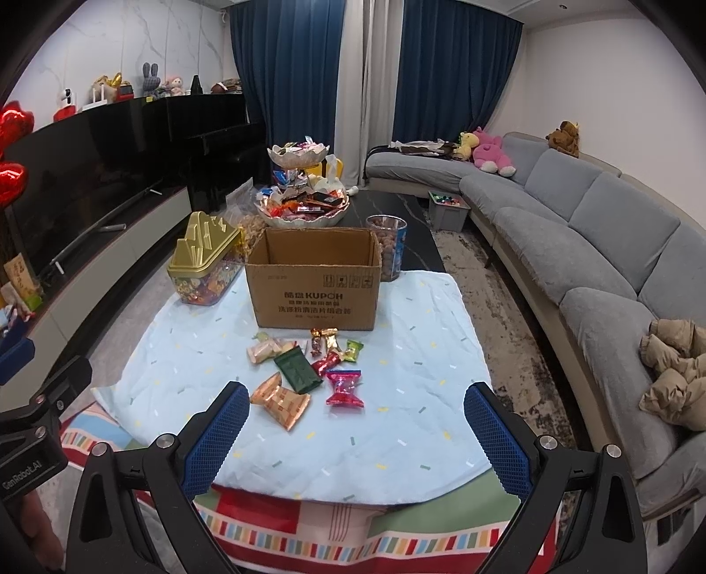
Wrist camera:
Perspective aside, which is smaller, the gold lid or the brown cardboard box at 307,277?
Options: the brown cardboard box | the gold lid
the gold lid

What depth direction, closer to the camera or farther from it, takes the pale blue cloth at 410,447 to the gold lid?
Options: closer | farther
farther

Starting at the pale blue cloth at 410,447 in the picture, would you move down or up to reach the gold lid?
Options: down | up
up

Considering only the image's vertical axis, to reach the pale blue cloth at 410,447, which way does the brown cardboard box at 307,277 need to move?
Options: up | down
down

